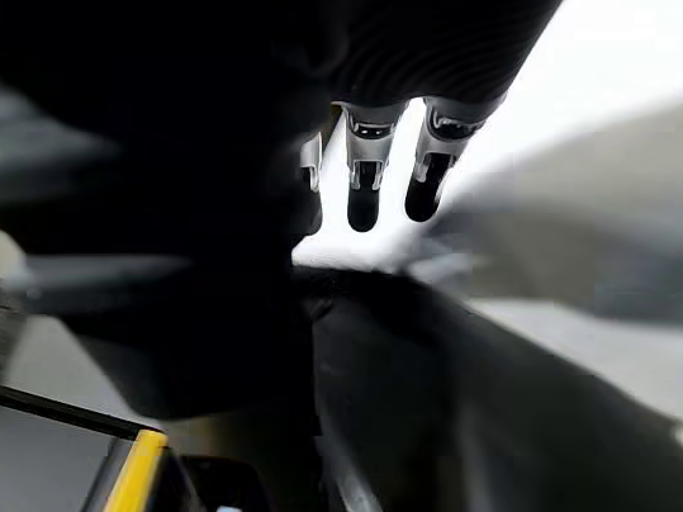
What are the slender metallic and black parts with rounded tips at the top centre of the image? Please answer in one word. Fingers
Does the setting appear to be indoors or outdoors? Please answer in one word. Indoors
How far away from the viewer does the point located at (516, 478) sit? No need to be exact. Answer in a sentence. Measured from the camera, the point located at (516, 478) is 6 cm away.
How far away does the spot at pixel (545, 456) sit from the point where this was shot? No need to be exact. Answer in a sentence. The distance from the camera to the spot at pixel (545, 456) is 5 cm.
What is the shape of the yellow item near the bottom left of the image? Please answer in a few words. A narrow, straight strip
